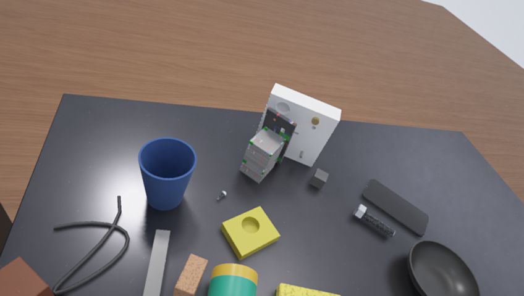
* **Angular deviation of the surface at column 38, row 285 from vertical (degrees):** 90
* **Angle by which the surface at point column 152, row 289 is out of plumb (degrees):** 90
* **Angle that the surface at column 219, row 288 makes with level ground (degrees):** 43
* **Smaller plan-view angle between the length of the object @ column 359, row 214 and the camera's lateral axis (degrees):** 32
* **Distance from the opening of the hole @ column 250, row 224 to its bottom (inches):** 0.5
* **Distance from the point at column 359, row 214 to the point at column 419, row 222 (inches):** 5.7
